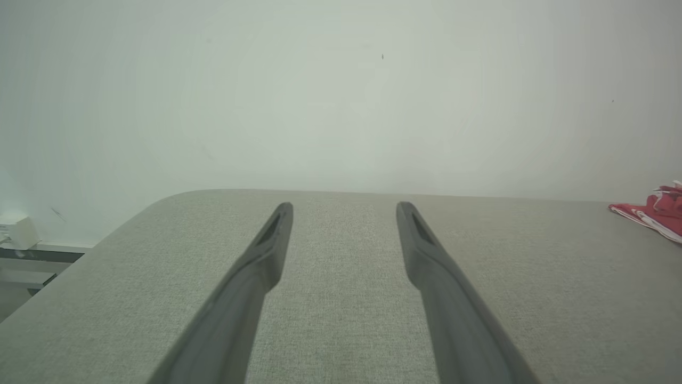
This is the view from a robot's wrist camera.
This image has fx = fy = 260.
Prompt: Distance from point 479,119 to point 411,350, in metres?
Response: 0.547m.

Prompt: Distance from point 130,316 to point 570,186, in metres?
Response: 0.916m.

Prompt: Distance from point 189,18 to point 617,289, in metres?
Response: 0.797m.

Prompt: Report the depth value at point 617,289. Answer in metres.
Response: 0.272m.

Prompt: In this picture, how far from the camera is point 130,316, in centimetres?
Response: 23.2cm.

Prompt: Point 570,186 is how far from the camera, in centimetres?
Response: 66.6cm.

